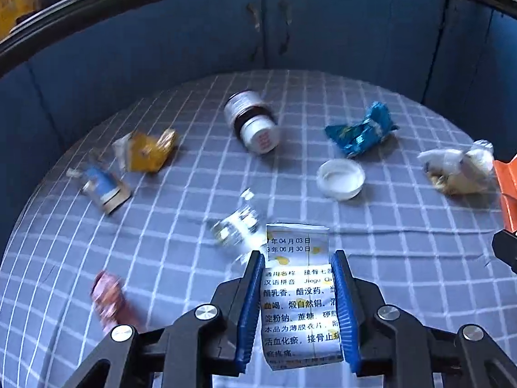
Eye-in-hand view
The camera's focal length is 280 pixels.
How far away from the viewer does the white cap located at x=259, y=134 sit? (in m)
It's roughly 0.249 metres from the lens.
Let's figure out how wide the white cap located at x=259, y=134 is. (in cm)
Probably around 3.3 centimetres.
